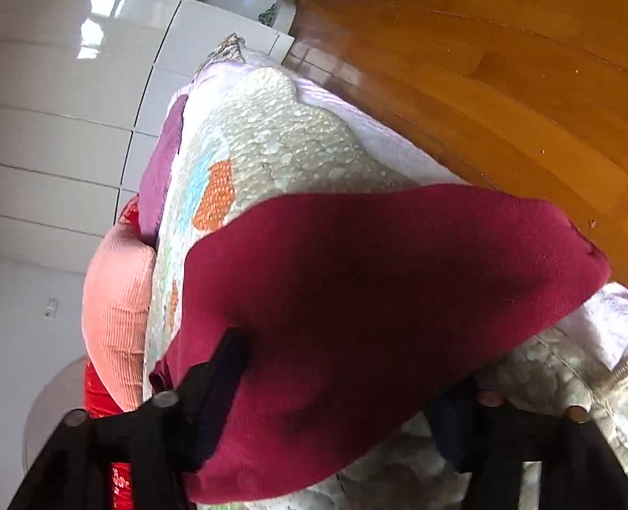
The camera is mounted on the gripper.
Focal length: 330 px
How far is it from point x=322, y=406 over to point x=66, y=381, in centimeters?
~218.0 centimeters.
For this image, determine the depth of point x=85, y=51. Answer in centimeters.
~123.0 centimeters.
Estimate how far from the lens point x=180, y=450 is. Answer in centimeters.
~6.5 centimeters.
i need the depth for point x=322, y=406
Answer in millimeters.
~99 millimeters.
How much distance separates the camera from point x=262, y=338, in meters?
~0.125 meters.
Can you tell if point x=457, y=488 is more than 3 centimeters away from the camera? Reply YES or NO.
YES.
